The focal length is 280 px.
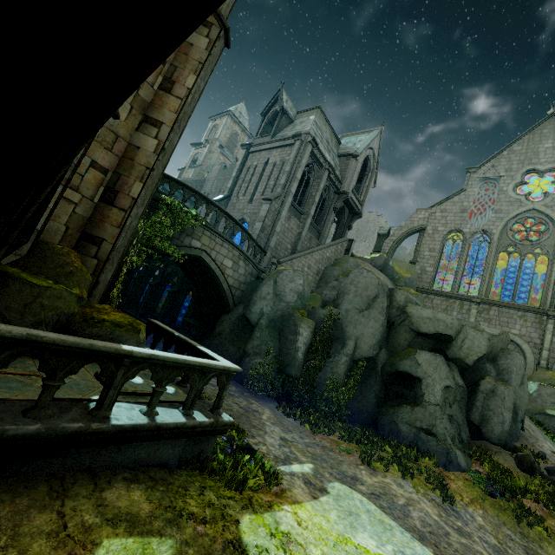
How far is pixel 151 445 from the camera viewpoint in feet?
13.9

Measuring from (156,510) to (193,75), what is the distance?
32.9 feet

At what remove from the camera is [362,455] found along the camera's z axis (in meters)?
9.68

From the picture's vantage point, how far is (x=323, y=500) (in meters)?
6.13

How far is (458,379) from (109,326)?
15156 mm

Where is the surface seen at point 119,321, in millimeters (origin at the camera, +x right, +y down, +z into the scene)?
(-3585, 992, 6285)

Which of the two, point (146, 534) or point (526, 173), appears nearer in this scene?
point (146, 534)

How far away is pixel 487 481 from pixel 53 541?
1365cm

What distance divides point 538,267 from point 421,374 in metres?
45.0

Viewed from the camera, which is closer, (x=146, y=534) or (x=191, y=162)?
(x=146, y=534)

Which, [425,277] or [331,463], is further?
[425,277]

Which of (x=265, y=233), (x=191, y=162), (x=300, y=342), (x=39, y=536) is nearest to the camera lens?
(x=39, y=536)

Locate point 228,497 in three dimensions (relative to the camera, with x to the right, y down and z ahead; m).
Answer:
(-0.81, 3.63, 4.58)

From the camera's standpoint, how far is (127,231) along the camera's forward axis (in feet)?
24.3

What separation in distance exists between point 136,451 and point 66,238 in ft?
18.1

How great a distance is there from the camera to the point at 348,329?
15.0 metres

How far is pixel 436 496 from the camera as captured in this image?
8805mm

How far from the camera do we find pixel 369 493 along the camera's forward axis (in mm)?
7582

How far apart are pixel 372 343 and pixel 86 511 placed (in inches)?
526

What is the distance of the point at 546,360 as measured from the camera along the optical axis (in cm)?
2092

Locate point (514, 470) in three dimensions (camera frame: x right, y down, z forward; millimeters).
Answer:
(9896, 8050, 11578)

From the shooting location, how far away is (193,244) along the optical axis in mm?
13297

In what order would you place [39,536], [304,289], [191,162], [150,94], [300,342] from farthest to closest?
1. [191,162]
2. [304,289]
3. [300,342]
4. [150,94]
5. [39,536]
